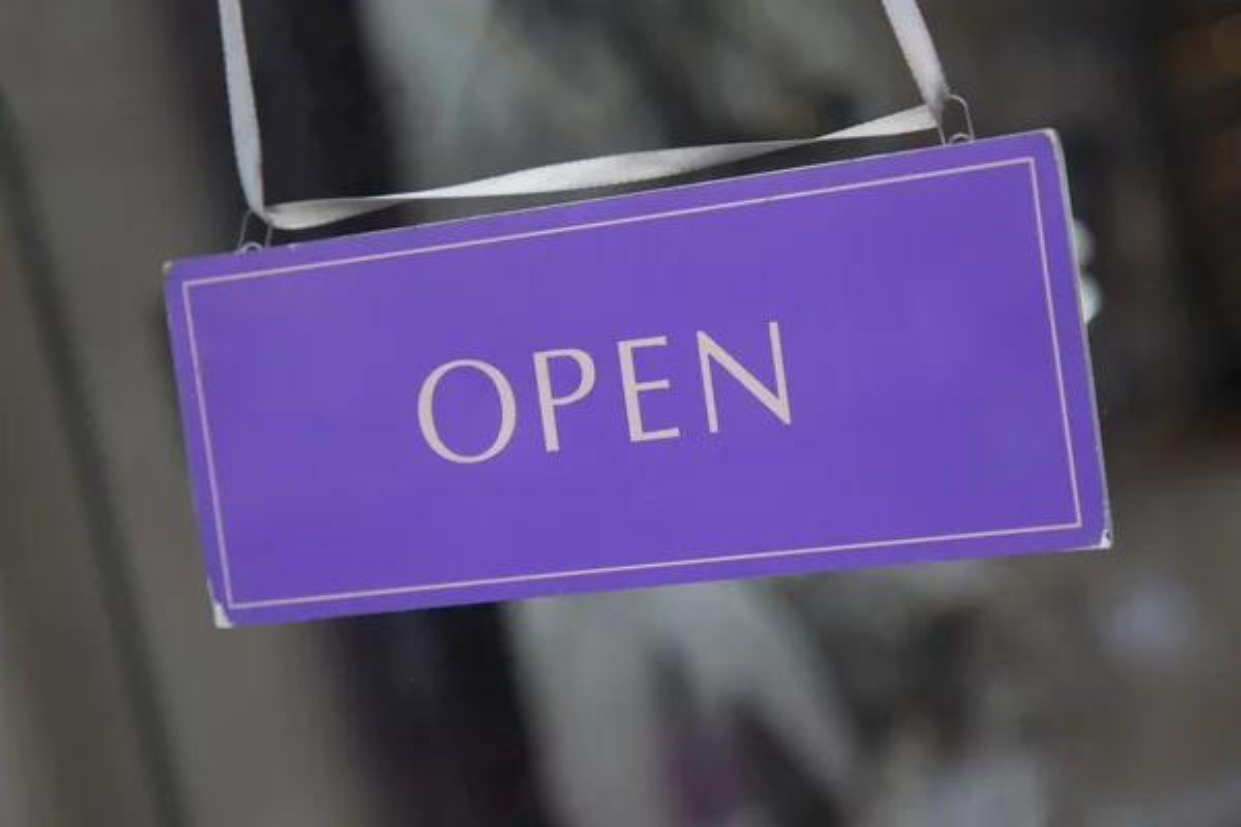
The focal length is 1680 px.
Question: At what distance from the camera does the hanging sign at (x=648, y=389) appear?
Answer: 42.2 centimeters, roughly.

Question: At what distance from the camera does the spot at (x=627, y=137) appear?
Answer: 44.3 centimeters, roughly.

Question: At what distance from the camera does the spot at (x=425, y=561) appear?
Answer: 43.9 centimeters, roughly.

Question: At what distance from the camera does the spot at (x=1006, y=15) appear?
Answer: 42.5 centimeters, roughly.

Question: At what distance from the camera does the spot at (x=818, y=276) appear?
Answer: 41.6 centimeters, roughly.

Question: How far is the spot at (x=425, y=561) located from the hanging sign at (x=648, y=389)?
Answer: The distance is about 7.5 centimeters.

